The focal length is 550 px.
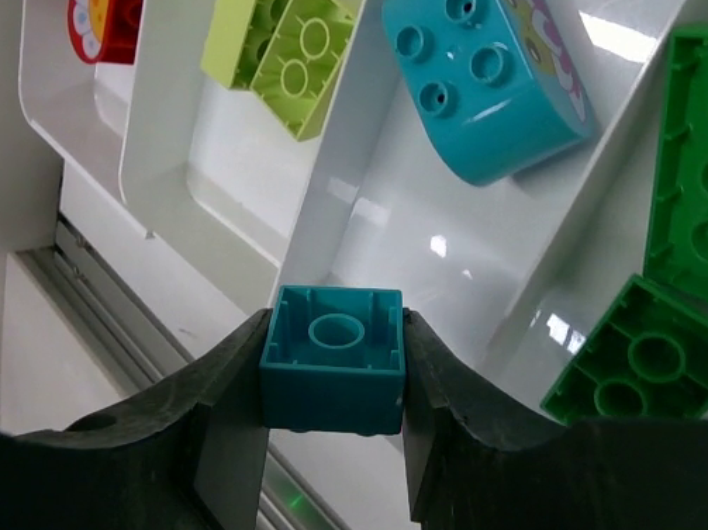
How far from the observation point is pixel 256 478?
0.386ft

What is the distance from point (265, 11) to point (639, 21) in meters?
0.120

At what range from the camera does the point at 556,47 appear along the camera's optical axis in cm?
14.6

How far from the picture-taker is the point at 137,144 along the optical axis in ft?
0.813

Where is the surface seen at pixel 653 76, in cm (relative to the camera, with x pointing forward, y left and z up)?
(12.1, -6.7, 4.2)

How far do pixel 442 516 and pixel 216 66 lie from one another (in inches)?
7.16

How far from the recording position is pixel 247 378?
0.107 m

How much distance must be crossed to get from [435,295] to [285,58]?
0.101 m

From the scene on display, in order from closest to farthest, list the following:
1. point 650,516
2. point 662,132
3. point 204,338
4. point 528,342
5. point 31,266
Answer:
point 650,516
point 662,132
point 528,342
point 204,338
point 31,266

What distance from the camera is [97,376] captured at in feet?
1.245

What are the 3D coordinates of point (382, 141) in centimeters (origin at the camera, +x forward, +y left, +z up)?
(19.9, -1.0, 4.5)

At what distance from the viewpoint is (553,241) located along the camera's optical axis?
14.0cm

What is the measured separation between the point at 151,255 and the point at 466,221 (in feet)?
0.680

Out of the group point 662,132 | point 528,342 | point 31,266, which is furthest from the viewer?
point 31,266

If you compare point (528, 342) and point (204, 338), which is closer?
point (528, 342)

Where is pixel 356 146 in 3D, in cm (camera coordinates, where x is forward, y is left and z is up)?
(19.3, -0.1, 4.1)

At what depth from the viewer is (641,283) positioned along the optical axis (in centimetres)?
13.1

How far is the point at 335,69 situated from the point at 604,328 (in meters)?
0.112

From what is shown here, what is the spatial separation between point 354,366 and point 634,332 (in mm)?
72

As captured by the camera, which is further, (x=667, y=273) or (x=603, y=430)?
(x=667, y=273)

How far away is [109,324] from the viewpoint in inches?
15.54

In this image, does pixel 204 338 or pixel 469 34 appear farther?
pixel 204 338

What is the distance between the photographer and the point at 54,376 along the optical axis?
42.9 centimetres
